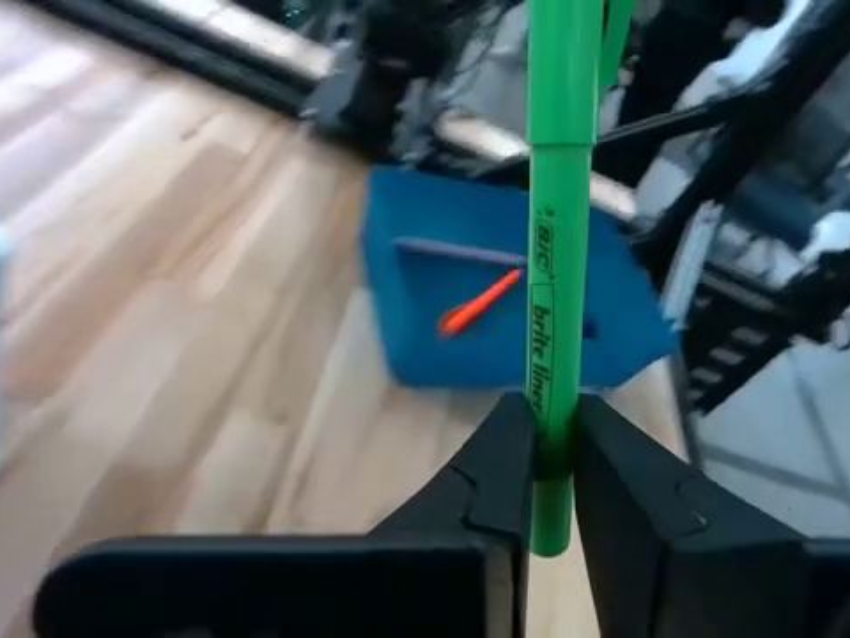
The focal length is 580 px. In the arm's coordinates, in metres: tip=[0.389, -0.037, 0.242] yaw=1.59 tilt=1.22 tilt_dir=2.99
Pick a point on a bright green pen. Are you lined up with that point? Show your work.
Bright green pen: pixel (549, 266)
Spot straight below the gripper: (561, 424)
Offset right in the image ~ -0.016 m
Offset up in the image ~ 0.007 m
Image right, in the arm's axes = (cos(yaw), sin(yaw)) = (cos(1.59), sin(1.59)) = (-0.019, 1.000)
Image up, in the arm's axes = (-sin(yaw), cos(yaw)) = (-1.000, -0.019)
Move = offset right * image right + offset up * image up = -0.016 * (-0.019, 1.000) + 0.007 * (-1.000, -0.019) = (-0.007, -0.016) m
New position = tip + move = (0.389, -0.037) + (-0.007, -0.016) = (0.382, -0.053) m
Length of the move = sqrt((-0.007)**2 + (-0.016)**2) = 0.017 m
Lined up (within 0.02 m)? 0.017 < 0.02, so yes
